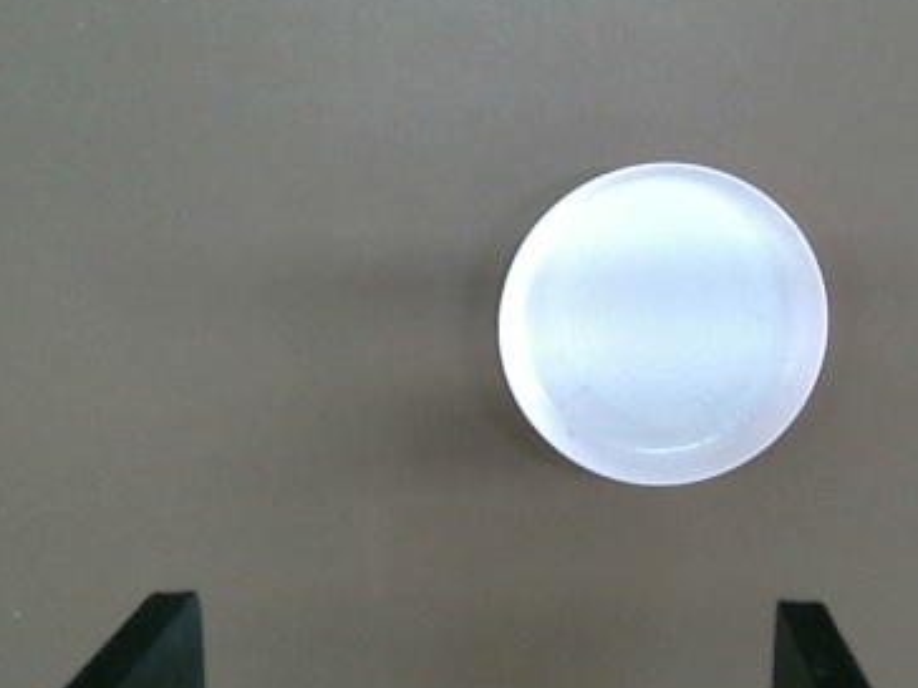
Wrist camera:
How far left/right must the TCP travel to sit in line with the white plate at (667, 323)? Answer in centimetres. Return JSON. Use signs: + is right.

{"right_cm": 7.6}

how much further does the gripper need to advance to be level with the white plate at (667, 323)
Answer in centimetres. Return JSON.

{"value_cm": 40.1}

